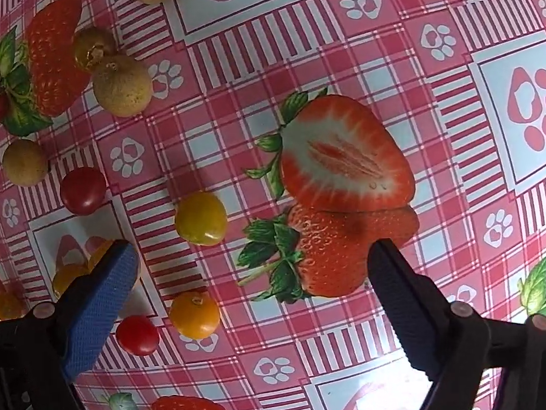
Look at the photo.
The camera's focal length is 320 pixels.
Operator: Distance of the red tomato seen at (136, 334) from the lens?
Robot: 16.3 centimetres, roughly.
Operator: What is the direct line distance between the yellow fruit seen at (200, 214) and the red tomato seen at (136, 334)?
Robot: Close to 9.0 centimetres.
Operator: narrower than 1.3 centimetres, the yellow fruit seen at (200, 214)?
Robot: Nope
